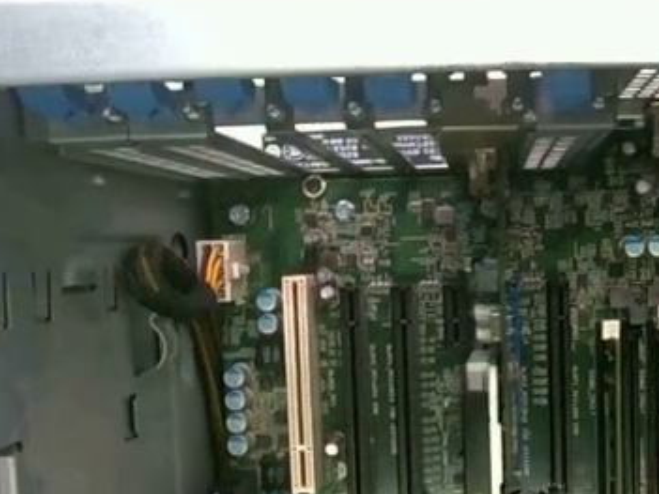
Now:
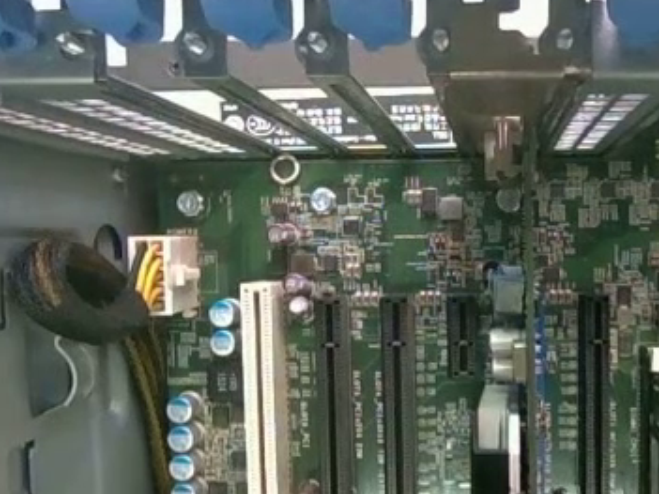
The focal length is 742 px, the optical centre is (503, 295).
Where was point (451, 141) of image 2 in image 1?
[444, 163]
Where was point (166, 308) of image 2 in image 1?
[226, 296]
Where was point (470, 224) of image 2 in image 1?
[460, 227]
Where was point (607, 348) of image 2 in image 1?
[569, 323]
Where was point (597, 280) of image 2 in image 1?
[561, 270]
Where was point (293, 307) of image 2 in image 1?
[323, 294]
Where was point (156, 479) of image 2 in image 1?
[214, 434]
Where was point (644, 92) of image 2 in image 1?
[575, 136]
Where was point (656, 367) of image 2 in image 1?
[605, 336]
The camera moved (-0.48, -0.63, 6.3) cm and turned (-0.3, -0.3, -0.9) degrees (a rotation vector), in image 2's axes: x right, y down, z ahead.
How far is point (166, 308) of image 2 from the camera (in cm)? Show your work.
In image 1: (226, 296)
Lens distortion: small
Without the rotation = (226, 296) rotated by (0.3, 0.3, 0.9) degrees = (230, 288)
Disparity in x = 230 - 166 = 64 px
Pixels from centre = 230 - 503 = -273 px
Depth = (focal length * move right - pixels from centre * move ahead) / disparity = (742 * (-0.48) - (-273) * 6.3) / 64 = (-356.16 - (-1719.9)) / 64 = 1363.74 / 64 = 21.3 cm
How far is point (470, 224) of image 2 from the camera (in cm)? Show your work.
In image 1: (460, 227)
Lens distortion: small
Without the rotation = (460, 227) rotated by (0.3, 0.3, 0.9) degrees = (465, 222)
Disparity in x = 465 - 470 = -5 px, too small to triangulate
Depth ~ 23.2 cm
